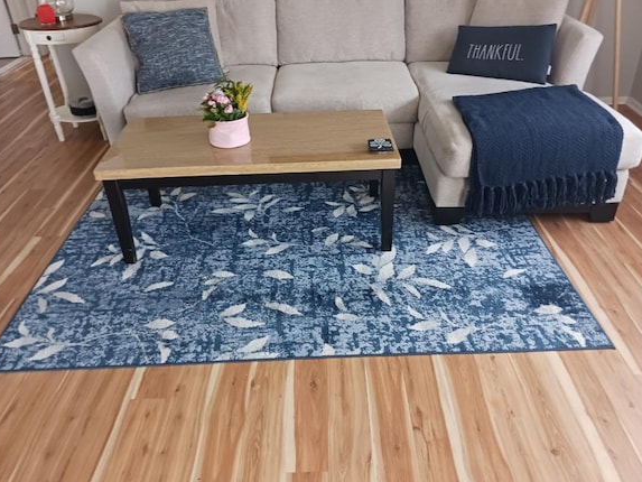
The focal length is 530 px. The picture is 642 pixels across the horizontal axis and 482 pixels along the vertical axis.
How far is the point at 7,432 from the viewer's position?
160 cm

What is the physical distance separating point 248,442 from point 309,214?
51.1 inches

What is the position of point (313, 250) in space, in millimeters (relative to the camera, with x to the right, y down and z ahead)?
(-34, 42, 2338)

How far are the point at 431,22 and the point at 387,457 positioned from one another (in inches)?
103

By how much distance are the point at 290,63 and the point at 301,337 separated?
2027mm

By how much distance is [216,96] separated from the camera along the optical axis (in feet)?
6.79

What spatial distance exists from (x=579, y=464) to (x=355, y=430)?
2.04 ft

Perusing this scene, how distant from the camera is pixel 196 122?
2444 millimetres

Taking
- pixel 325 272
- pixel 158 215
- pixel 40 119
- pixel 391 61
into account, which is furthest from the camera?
pixel 40 119

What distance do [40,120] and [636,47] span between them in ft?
13.7

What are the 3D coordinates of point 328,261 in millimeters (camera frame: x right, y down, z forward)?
(34, 89, 2264)

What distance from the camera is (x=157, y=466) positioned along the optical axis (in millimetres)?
1484

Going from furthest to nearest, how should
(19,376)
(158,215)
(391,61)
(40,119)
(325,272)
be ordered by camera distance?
(40,119) > (391,61) > (158,215) > (325,272) > (19,376)

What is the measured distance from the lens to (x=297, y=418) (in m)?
1.60

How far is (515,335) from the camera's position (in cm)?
185

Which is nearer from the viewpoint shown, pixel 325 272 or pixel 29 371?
pixel 29 371

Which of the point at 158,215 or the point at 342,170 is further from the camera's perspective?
the point at 158,215

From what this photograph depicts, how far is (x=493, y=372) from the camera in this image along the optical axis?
172 cm

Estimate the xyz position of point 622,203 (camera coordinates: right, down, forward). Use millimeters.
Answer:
(1505, -187, 2627)

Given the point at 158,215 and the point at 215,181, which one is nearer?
the point at 215,181

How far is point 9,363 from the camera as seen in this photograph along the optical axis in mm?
1836

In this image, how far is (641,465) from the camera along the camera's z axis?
4.68 ft

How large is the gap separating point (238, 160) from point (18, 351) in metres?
1.04
